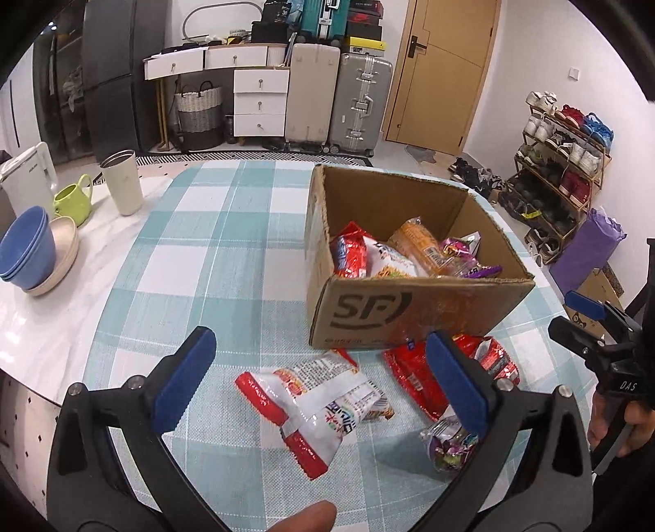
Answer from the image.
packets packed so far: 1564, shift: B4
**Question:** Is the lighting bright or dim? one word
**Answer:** Bright

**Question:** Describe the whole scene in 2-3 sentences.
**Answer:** A table with a blue and white checked cloth holds an open cardboard box with snack packets inside, and more packets lie in front of it. Dark gripper jaws with blue pads come in from the bottom, and a hand shows at the right edge. Behind are suitcases, a white drawer unit, a wooden door and a rack full of shoes.

**Question:** Am I right that the spot at pixel (342, 236) is closer to the camera than the spot at pixel (317, 72), or not?
**Answer:** yes

**Question:** How far does the camera sit from the spot at pixel (398, 388)? Give it in millimeters. Tell me briefly.
**Answer:** Maybe 225 millimeters.

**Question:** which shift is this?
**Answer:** It's shift B4.

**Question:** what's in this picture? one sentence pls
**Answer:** A gripper's jaws reach over a table with a checked cloth, where snack packets lie in and around an open cardboard box.

**Question:** From the camera's point of view, is the brown cardboard box near (422, 307) more than 330 millimeters away?
**Answer:** no

